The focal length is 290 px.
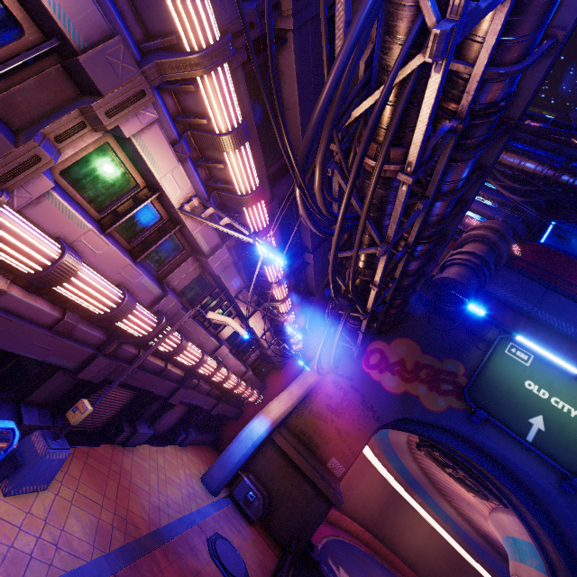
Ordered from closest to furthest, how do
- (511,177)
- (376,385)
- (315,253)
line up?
(315,253) < (376,385) < (511,177)

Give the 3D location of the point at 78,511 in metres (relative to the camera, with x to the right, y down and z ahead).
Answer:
(-5.44, 5.79, 7.48)

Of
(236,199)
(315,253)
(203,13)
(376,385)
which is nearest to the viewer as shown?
(203,13)

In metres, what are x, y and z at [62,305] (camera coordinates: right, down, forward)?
(-5.16, 0.38, 6.59)

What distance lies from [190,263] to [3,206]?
16.5 ft

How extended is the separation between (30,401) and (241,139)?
28.8ft

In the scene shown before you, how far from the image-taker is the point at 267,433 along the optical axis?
50.8 ft

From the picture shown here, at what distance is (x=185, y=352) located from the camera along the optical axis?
33.3 ft

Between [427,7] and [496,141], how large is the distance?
6.38m

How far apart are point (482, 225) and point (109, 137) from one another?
2323 centimetres

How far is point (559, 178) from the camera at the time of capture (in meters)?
32.4

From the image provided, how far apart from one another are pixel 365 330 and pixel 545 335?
16.4 meters

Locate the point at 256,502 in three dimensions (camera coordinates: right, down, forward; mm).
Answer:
(-1681, 11249, 15156)

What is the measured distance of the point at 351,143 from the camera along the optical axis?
464 inches

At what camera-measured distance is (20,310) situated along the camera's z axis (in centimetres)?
612

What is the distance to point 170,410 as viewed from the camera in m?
14.2

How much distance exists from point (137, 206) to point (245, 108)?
3550 millimetres

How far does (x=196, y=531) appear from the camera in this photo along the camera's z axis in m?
10.8

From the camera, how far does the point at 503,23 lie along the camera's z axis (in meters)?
5.29

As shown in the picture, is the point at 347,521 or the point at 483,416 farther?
the point at 347,521

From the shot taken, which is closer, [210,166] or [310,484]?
[210,166]

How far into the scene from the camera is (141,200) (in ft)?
23.7

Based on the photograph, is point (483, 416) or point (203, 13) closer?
point (203, 13)
